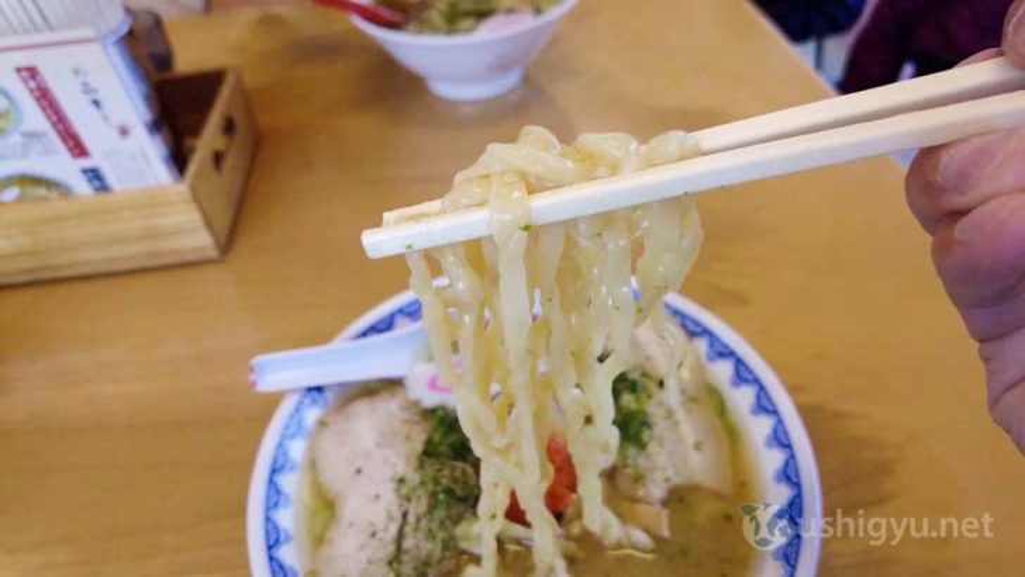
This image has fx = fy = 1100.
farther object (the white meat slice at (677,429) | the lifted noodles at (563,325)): the white meat slice
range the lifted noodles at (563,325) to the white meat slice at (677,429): 8 cm
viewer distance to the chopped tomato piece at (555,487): 40 cm
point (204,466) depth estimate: 43 cm
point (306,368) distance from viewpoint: 42 cm
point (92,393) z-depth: 46 cm
